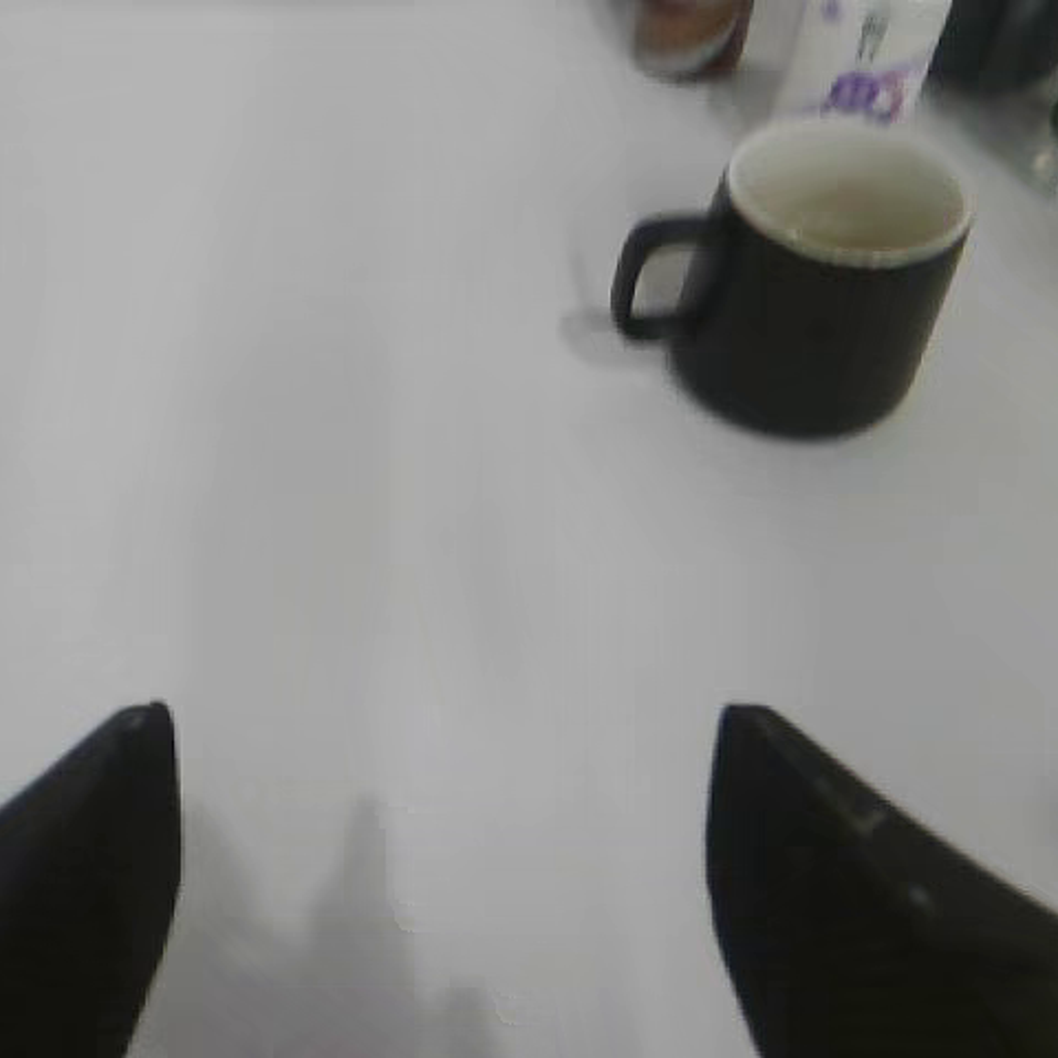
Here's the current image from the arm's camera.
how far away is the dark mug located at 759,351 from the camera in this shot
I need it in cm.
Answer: 37cm
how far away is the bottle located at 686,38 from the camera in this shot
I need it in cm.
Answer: 54cm
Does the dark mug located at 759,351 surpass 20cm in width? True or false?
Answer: false
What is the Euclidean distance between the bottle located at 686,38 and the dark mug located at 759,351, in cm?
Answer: 24cm
